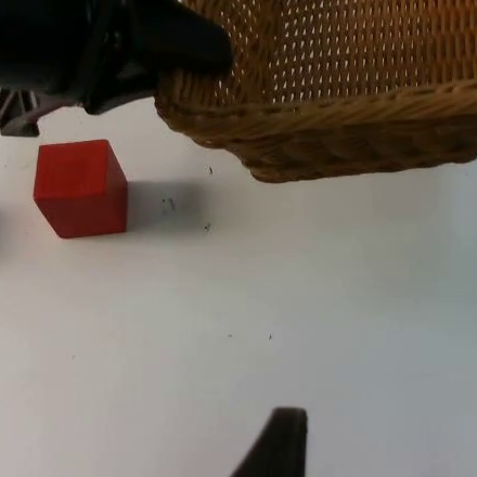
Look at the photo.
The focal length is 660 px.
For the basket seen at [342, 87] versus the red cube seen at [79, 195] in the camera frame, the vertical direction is up.
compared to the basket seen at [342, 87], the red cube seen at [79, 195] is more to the left in this shot.
